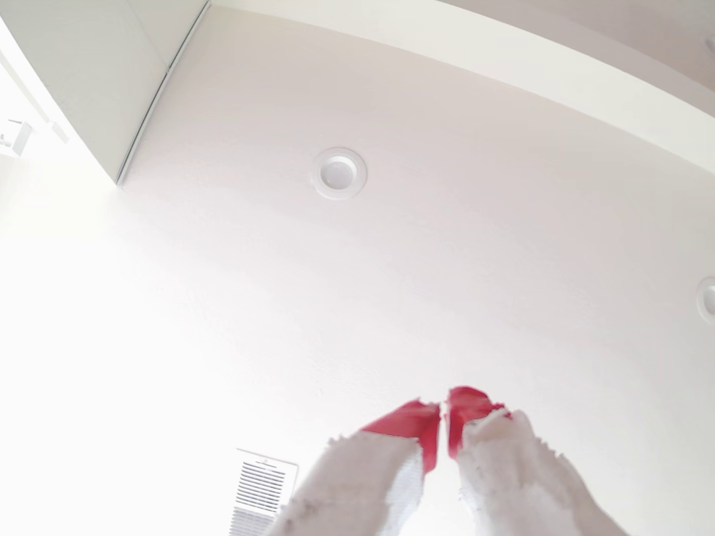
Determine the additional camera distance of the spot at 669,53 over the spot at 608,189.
Around 198 millimeters
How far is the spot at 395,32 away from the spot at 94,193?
Around 609 millimeters
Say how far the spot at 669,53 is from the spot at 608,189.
Around 511 millimeters
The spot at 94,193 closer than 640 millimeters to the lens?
No
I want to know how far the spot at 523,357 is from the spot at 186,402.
Around 534 millimeters
